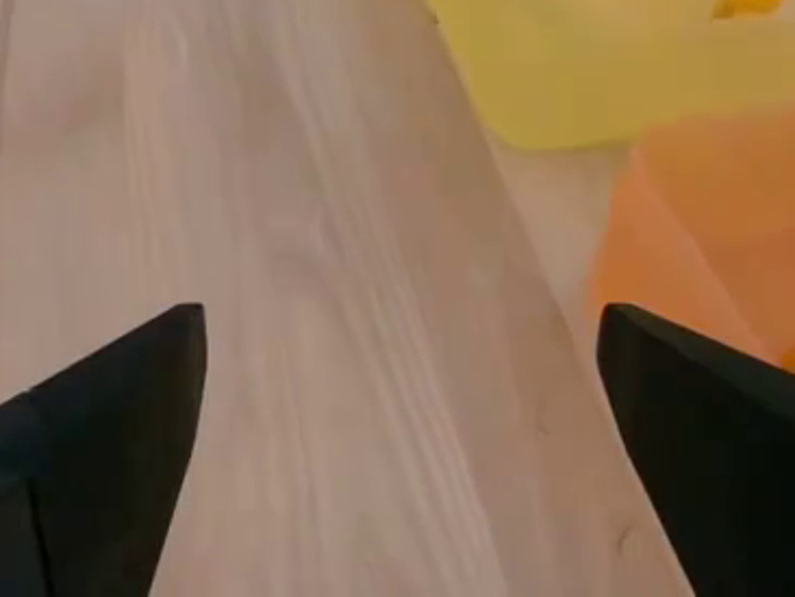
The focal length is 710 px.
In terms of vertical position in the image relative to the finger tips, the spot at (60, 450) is further down.
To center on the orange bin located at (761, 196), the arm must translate right.
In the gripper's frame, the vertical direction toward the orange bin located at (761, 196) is down.
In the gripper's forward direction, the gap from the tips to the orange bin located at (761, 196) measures 5.3 inches.
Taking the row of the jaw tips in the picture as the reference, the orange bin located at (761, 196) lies above it.
